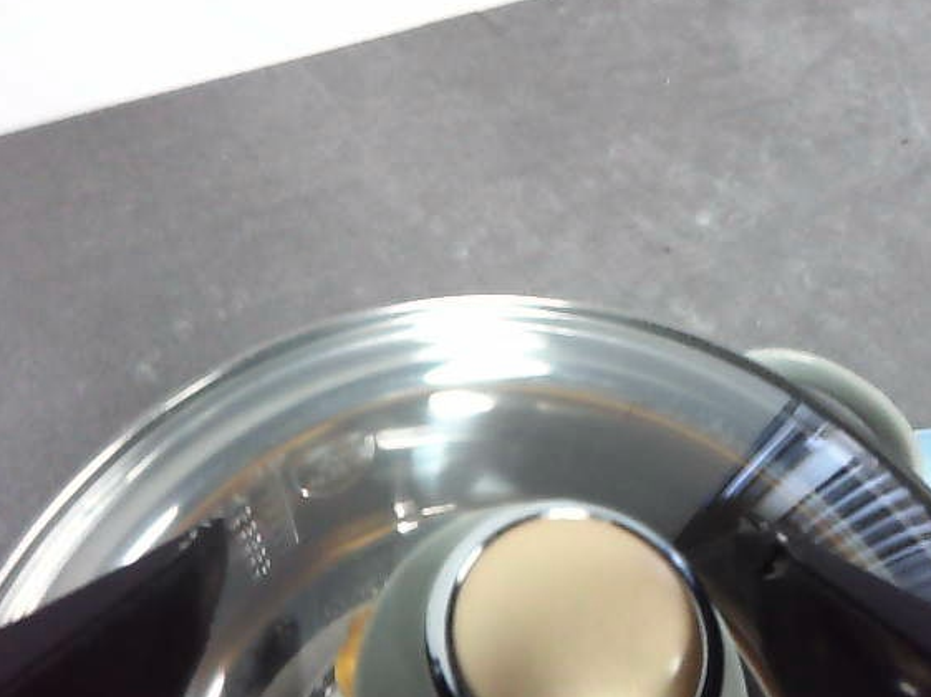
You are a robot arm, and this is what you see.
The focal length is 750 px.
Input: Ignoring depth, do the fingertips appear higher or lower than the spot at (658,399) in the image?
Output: The fingertips are lower in the image.
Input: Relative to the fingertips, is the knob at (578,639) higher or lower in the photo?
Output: In the photo, the knob at (578,639) appears lower than the fingertips.
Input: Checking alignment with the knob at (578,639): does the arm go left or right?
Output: The knob at (578,639)? right.
